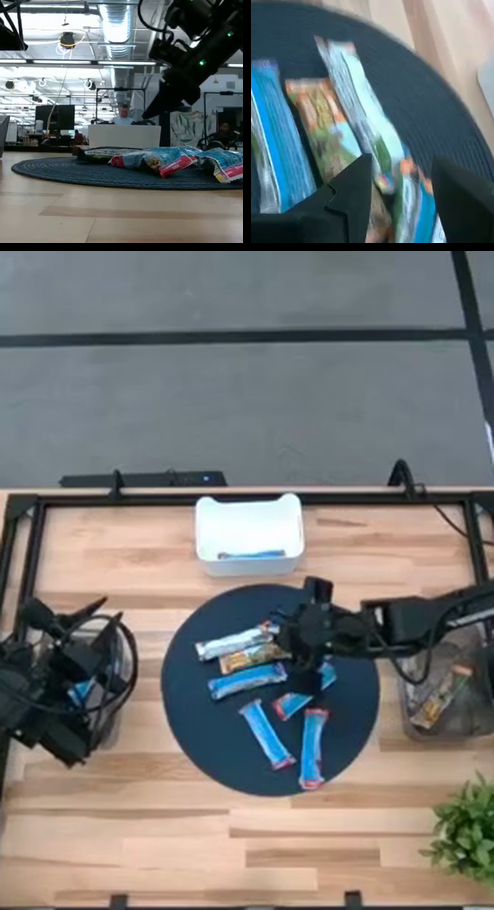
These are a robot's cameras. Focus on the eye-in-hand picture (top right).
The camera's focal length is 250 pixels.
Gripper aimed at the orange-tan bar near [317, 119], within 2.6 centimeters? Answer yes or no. no
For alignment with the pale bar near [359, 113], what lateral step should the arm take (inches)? 1.0 inches left
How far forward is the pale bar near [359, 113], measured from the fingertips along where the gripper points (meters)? 0.087 meters
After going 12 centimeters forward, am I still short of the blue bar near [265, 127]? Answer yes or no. no
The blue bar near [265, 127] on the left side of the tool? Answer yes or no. yes
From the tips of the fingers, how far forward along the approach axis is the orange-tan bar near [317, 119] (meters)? 0.072 meters
